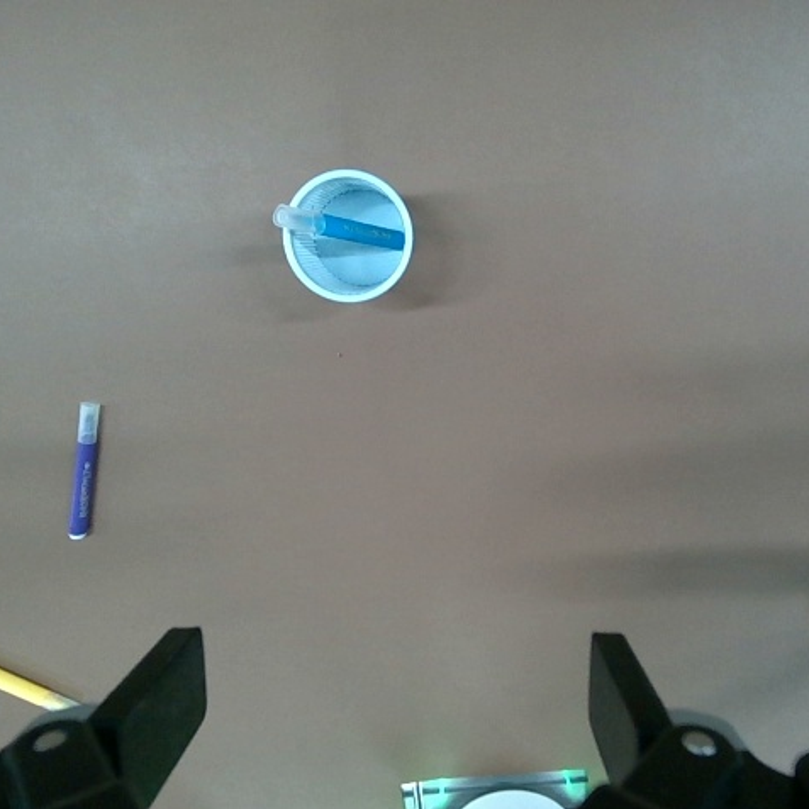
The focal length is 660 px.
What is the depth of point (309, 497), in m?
0.605
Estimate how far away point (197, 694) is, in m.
0.146
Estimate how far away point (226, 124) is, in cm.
52.9
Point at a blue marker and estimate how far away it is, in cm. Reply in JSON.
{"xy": [90, 411], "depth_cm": 58.2}
